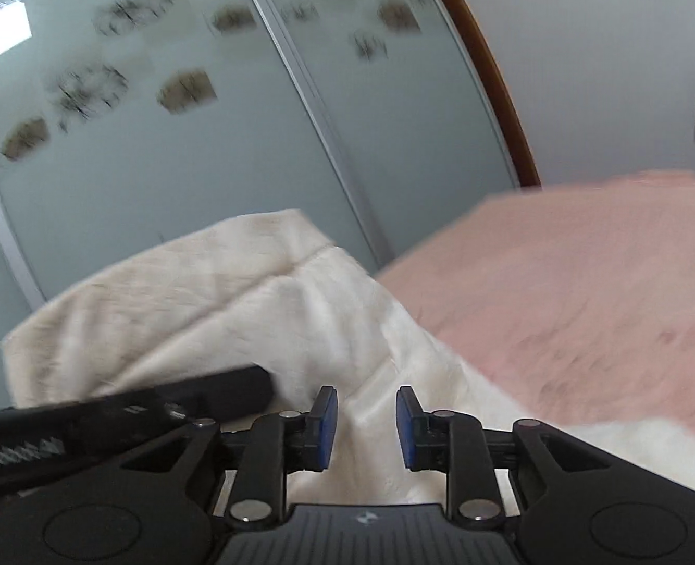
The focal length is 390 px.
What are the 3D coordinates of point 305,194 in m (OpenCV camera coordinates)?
(-0.102, -0.209, 0.906)

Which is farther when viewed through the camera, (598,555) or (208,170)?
(208,170)

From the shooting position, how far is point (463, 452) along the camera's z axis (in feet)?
0.24

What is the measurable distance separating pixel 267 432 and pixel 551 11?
157.2 centimetres

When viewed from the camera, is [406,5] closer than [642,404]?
No

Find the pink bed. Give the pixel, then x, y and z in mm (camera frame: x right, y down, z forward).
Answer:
[605,289], at (260, 4, 331)

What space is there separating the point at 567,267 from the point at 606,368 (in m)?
0.18

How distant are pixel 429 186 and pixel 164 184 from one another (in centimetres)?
76.7

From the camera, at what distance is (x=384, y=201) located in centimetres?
105.0

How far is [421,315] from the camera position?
0.45 m

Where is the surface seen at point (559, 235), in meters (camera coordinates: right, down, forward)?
(0.291, -0.069, 0.478)

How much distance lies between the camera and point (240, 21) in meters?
0.77

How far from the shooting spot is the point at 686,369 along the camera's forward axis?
0.656 ft

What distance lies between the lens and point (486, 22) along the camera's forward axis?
4.033 ft

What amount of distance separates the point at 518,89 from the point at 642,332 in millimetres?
1390

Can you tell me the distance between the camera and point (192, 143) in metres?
0.74

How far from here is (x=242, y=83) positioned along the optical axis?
0.79 metres

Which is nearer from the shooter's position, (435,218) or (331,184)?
(331,184)

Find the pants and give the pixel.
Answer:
(276, 331)
